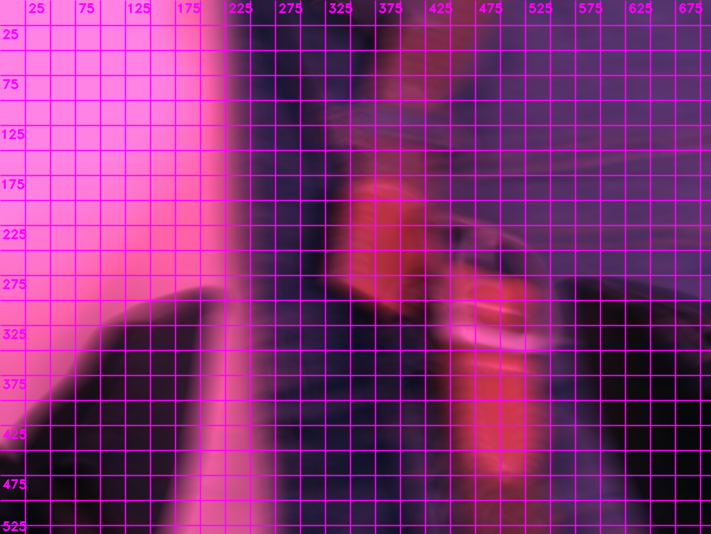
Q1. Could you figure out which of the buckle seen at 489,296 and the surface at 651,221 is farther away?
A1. the surface at 651,221

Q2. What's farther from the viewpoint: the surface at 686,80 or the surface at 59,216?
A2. the surface at 686,80

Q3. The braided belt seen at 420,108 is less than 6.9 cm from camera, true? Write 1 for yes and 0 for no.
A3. 0

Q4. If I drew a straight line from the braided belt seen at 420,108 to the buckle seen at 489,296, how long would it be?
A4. ~5.6 cm

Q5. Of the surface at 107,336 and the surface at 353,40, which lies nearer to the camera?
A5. the surface at 107,336

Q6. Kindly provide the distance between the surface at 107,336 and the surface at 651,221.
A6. ~15.9 cm

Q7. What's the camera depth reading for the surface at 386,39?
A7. ~15.0 cm

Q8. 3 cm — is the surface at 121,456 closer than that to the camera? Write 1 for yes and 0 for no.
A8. 0

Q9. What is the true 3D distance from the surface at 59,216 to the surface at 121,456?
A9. ~8.8 cm

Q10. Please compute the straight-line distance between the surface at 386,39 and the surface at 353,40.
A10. ~1.0 cm

